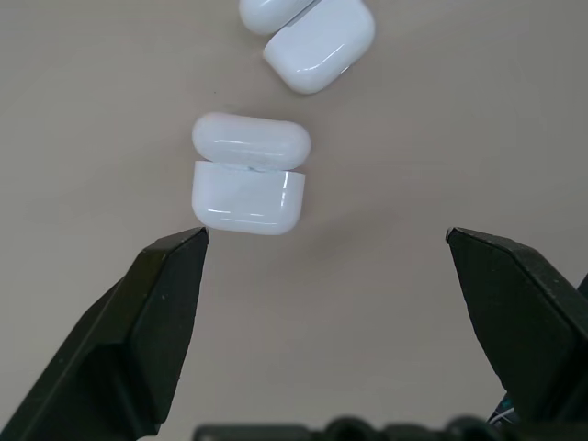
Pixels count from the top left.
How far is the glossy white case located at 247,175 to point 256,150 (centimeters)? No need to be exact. 1 centimeter
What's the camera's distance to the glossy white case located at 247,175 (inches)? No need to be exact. 6 inches
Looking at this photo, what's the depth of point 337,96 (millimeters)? 166 millimeters
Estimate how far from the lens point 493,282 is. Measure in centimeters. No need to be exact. 8 centimeters
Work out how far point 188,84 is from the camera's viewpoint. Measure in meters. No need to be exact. 0.17 meters
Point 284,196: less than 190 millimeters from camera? yes
